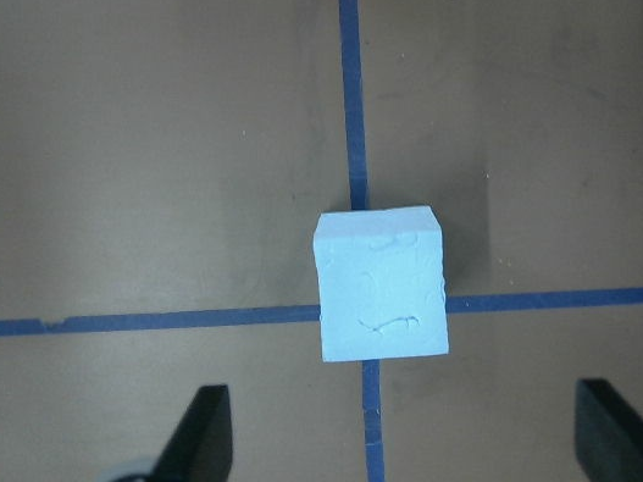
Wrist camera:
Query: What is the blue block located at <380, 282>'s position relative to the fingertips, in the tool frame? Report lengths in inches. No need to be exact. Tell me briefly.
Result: Roughly 0 in to the left, 0 in up and 4 in forward.
